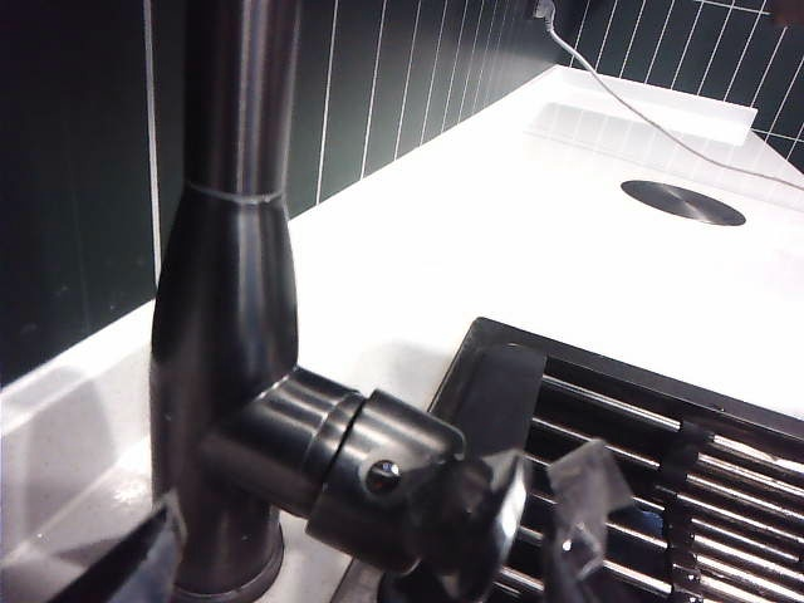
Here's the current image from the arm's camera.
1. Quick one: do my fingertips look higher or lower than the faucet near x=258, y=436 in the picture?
lower
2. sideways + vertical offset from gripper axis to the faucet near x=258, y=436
left by 3.3 cm / down by 2.8 cm
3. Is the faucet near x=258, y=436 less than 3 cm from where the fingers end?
no
